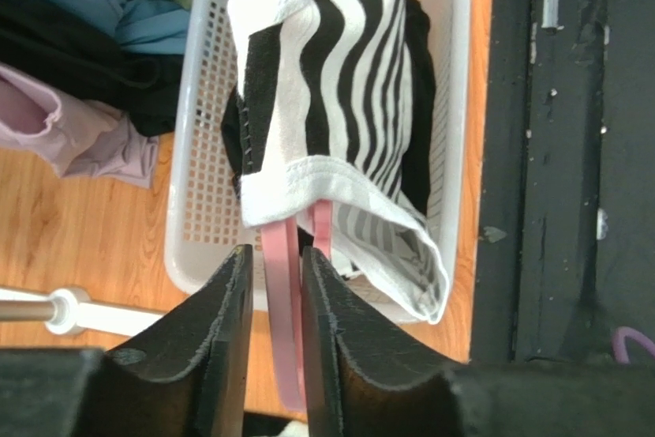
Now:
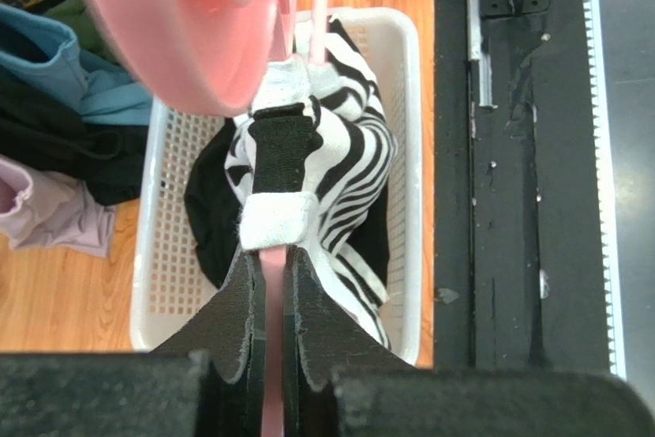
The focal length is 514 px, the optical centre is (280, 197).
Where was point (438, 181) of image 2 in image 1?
[490, 112]
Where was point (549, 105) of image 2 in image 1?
[625, 24]
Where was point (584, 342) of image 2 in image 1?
[644, 288]
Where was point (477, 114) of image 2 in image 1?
[539, 36]
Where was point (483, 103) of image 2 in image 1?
[546, 24]
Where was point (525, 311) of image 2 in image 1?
[577, 253]
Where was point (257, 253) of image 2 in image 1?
moved
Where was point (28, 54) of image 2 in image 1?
out of view
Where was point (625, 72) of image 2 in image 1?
out of view
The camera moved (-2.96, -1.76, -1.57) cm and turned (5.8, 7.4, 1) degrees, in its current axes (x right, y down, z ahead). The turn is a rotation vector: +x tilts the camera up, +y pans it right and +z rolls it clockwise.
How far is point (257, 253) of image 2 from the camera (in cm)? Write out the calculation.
Same point in image 1: it moved, so can't triangulate
Depth by eye ~ 13.1 cm
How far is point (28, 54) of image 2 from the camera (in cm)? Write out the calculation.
Same point in image 1: out of view, so can't triangulate
Depth by eye ~ 43.3 cm
